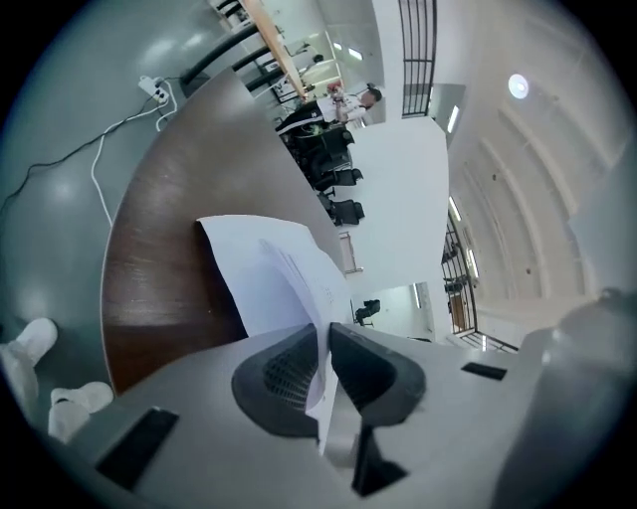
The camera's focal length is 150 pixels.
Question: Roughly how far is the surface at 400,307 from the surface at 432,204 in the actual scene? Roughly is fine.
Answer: 361 centimetres

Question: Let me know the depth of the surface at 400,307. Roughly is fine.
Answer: 462 centimetres

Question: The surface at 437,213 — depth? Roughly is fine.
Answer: 242 centimetres

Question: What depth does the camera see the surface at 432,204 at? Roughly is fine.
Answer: 246 centimetres

